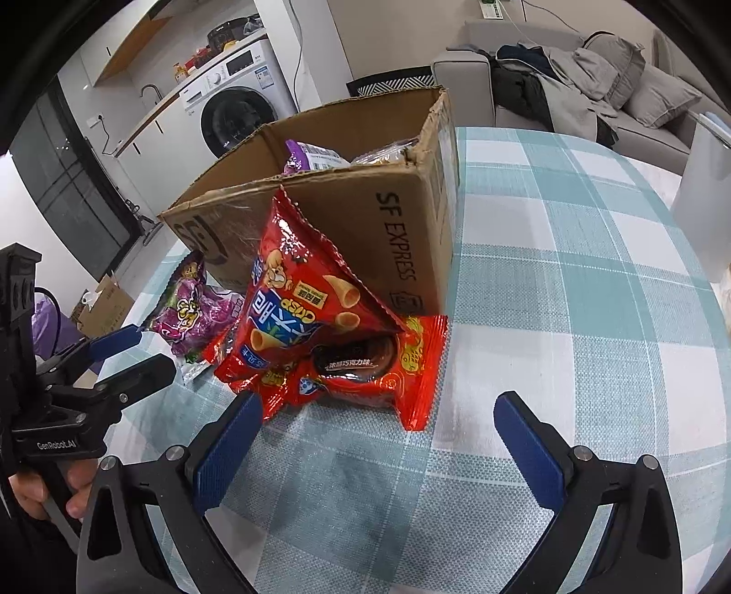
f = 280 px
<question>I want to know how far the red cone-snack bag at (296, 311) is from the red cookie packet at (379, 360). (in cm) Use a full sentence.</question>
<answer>The distance from the red cone-snack bag at (296, 311) to the red cookie packet at (379, 360) is 5.0 cm.</answer>
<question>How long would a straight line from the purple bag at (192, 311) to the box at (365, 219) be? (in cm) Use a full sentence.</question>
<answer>The box at (365, 219) lies at a distance from the purple bag at (192, 311) of about 17.6 cm.</answer>
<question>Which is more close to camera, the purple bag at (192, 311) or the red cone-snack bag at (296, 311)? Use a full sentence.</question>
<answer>When the purple bag at (192, 311) and the red cone-snack bag at (296, 311) are compared by distance to the camera, the closer is the red cone-snack bag.</answer>
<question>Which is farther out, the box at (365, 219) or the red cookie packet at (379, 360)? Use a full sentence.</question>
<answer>Out of the box at (365, 219) and the red cookie packet at (379, 360), the one further from the camera is the red cookie packet.</answer>
